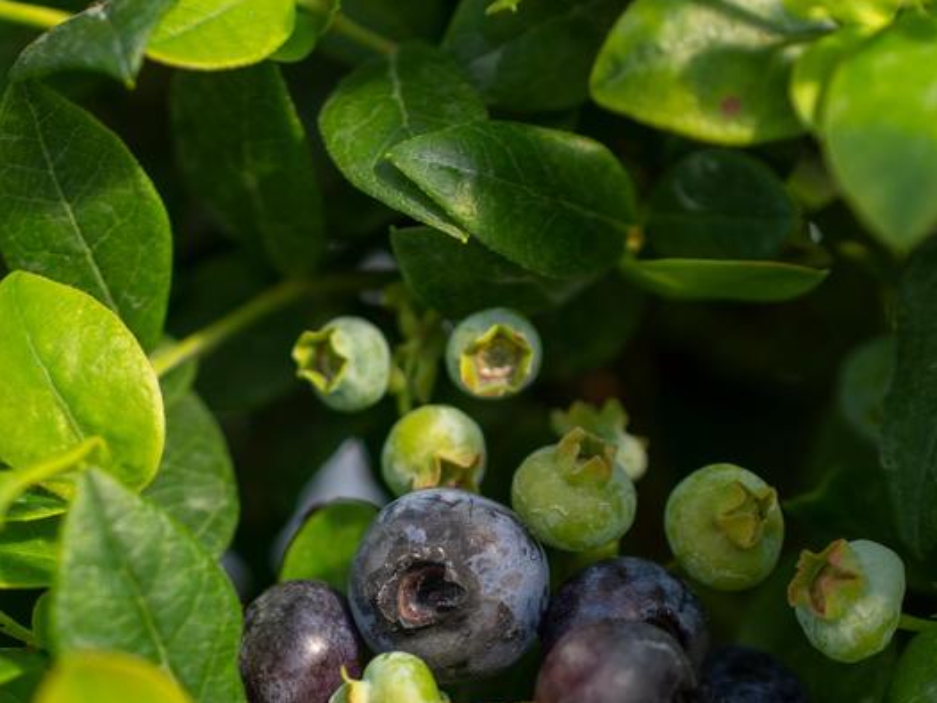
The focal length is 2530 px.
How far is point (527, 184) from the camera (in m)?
0.211
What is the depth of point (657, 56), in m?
0.195
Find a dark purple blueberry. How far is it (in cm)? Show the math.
Position in the image: (450, 584)
Opposite edges: (361, 541), (538, 625)
Size in the image = sqrt((538 - 361)^2 + (625 - 541)^2) = 196 px
True size: about 1.6 cm
Depth = focal length * true size / size in the image = 2530 * 1.6 / 196 = 20.7 cm
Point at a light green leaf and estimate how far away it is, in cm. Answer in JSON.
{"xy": [63, 379], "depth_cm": 20.2}
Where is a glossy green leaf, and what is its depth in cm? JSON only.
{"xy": [152, 603], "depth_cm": 18.5}
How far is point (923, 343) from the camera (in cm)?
21.2
